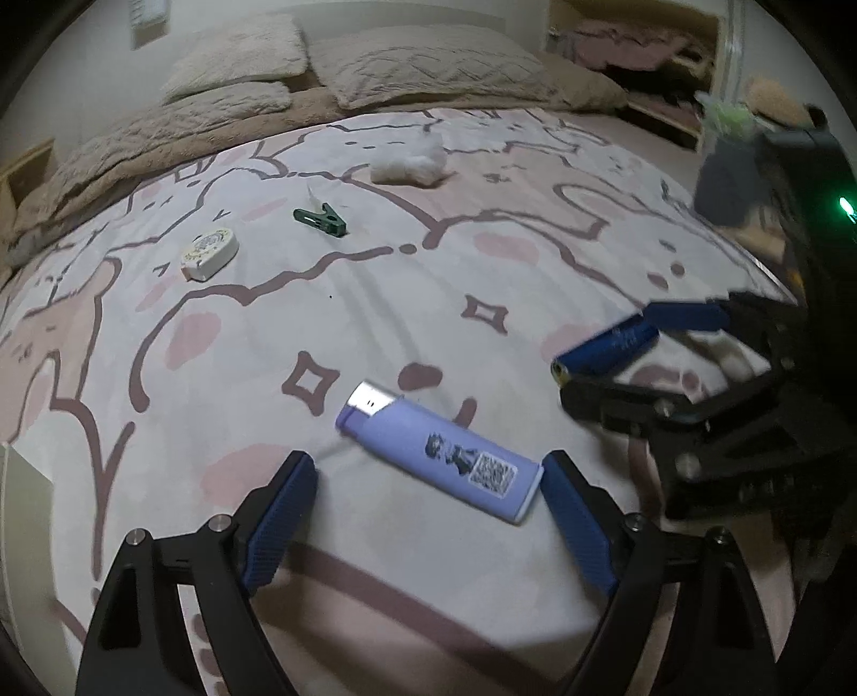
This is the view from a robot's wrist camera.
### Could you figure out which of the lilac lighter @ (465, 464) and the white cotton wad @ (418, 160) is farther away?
The white cotton wad

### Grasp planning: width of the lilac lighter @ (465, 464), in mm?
Approximately 23 millimetres

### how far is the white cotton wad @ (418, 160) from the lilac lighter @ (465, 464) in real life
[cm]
Approximately 29.2 centimetres

